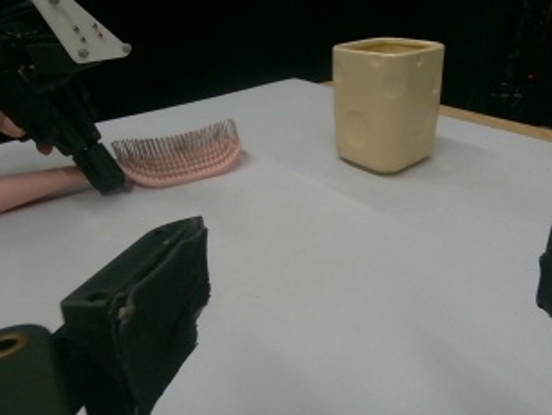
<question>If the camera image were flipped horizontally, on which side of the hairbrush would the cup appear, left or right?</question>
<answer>Left.</answer>
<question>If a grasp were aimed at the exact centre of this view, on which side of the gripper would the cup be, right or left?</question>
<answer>Right.</answer>
